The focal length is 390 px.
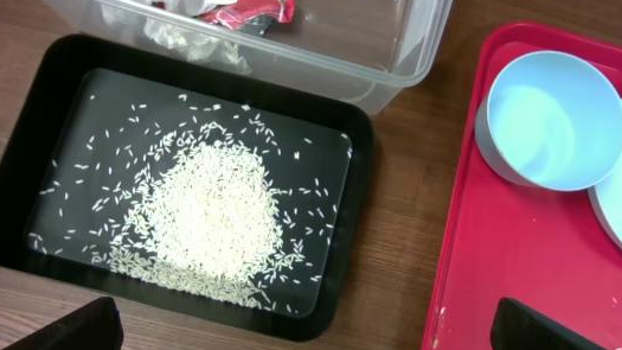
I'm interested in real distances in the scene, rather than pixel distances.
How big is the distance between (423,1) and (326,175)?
0.163 meters

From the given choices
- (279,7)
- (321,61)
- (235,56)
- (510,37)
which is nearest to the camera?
(321,61)

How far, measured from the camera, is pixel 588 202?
353mm

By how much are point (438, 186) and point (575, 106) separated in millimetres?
144

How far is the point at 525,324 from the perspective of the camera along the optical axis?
0.266ft

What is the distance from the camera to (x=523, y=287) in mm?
334

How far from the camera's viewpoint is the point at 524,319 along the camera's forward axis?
0.082 meters

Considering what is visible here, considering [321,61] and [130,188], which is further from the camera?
[130,188]

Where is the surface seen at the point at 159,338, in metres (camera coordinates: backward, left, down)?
(-0.308, 0.123, 0.133)

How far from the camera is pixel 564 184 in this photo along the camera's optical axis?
1.088 ft

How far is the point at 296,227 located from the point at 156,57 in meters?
0.184

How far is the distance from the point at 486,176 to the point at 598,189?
0.348ft

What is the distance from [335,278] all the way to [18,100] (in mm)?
318

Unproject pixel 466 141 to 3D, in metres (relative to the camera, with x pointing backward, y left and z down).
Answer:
(-0.351, -0.141, -0.030)

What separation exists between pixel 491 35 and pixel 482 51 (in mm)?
18

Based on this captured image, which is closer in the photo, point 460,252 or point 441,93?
point 460,252

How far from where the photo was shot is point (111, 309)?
3.59 inches

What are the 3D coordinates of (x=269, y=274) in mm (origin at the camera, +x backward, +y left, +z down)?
(-320, 35, 83)

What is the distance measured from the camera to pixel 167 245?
319mm

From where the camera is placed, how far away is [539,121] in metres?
0.362

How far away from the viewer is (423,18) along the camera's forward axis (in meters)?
0.296

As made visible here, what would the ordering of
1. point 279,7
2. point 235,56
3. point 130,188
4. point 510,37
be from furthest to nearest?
point 510,37
point 279,7
point 130,188
point 235,56

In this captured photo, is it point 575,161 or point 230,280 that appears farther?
point 575,161
